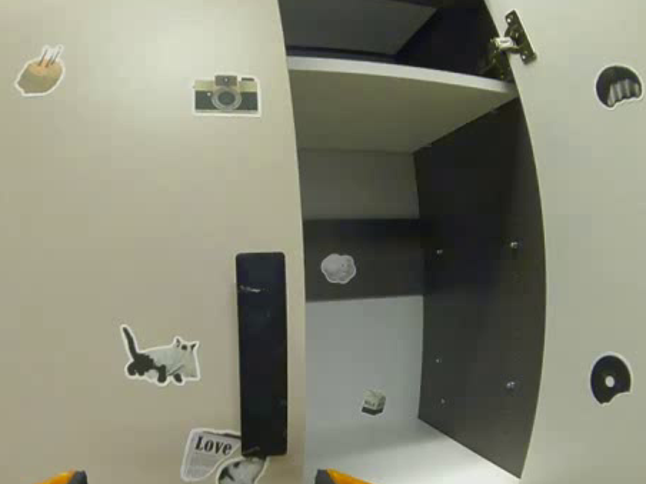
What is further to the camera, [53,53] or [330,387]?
[330,387]

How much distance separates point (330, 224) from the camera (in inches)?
24.58

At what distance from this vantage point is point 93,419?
0.255 meters

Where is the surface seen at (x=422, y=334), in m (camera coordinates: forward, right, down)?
(0.652, 0.151, 0.149)

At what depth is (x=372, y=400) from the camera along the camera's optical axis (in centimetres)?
63.2

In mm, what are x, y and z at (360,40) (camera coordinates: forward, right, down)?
(599, 71, -323)

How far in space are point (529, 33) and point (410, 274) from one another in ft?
1.347

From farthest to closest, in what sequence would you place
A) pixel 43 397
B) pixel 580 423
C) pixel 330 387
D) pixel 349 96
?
pixel 330 387 > pixel 349 96 > pixel 580 423 > pixel 43 397

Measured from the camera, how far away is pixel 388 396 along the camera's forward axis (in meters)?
0.639

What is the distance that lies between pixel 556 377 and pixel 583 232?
14.1 cm

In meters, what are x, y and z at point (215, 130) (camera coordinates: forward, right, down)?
(0.296, -0.070, -0.087)

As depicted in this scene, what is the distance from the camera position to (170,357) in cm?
27.4

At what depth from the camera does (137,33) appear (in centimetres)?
29.0

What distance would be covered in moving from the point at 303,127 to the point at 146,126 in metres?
0.256

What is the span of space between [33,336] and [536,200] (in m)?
0.429

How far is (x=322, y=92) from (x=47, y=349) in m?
0.339

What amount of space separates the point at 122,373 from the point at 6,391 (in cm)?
8.7

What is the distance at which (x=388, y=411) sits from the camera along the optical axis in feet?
2.091

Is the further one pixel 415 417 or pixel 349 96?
pixel 415 417

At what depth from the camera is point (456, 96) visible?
423 millimetres

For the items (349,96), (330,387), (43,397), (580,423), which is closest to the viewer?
(43,397)

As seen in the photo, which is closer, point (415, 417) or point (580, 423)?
point (580, 423)

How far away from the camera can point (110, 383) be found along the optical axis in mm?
261
